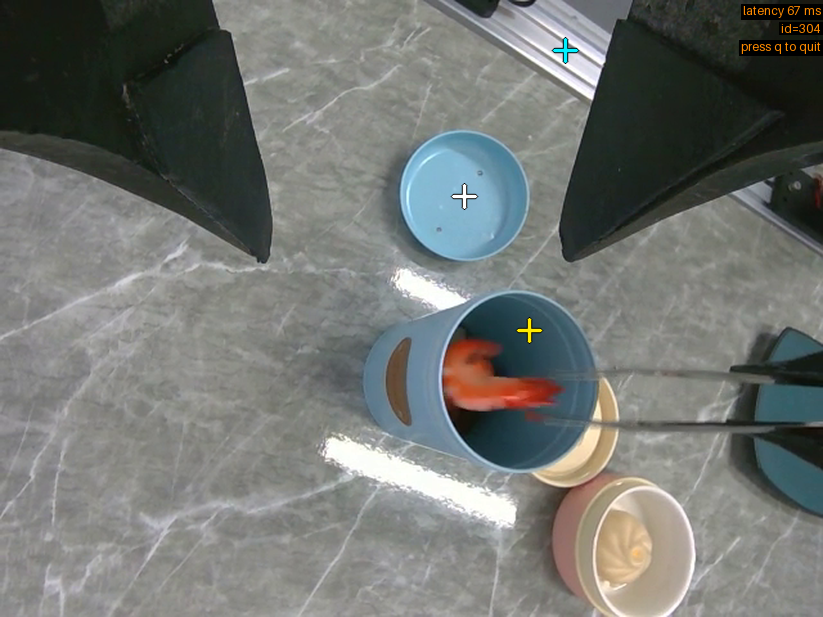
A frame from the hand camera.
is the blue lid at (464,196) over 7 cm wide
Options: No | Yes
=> Yes
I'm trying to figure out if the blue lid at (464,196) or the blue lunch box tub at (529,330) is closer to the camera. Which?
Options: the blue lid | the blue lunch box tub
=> the blue lunch box tub
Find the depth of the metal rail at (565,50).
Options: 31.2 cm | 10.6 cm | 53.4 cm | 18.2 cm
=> 53.4 cm
